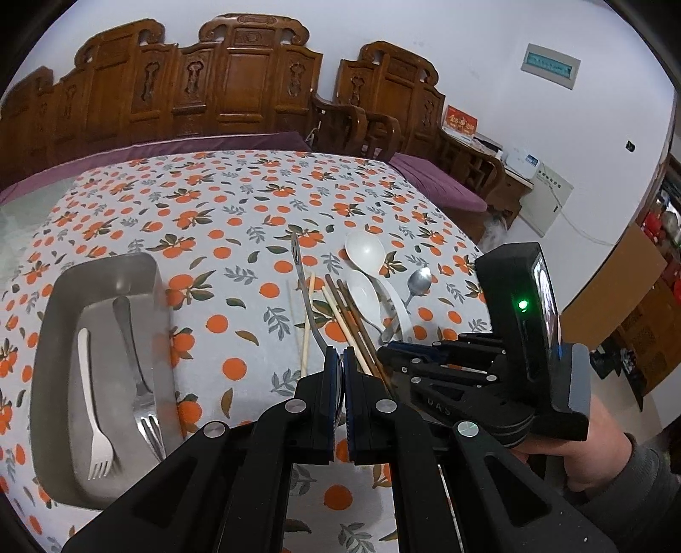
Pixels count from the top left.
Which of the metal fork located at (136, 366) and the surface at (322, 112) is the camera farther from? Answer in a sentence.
Of the metal fork located at (136, 366) and the surface at (322, 112), the more remote from the camera is the surface at (322, 112).
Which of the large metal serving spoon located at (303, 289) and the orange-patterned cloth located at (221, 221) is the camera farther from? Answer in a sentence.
Of the large metal serving spoon located at (303, 289) and the orange-patterned cloth located at (221, 221), the more remote from the camera is the orange-patterned cloth.
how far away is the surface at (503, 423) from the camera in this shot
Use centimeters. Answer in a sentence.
The estimated depth of the surface at (503, 423) from the camera is 10.0 centimeters.
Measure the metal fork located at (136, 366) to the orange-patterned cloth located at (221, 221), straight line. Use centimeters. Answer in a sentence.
Measured in 3D, the distance from the metal fork located at (136, 366) to the orange-patterned cloth located at (221, 221) is 22.9 centimeters.
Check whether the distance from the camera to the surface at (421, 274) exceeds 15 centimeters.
Yes.
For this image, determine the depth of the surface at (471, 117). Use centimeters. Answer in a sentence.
The estimated depth of the surface at (471, 117) from the camera is 131.0 centimeters.
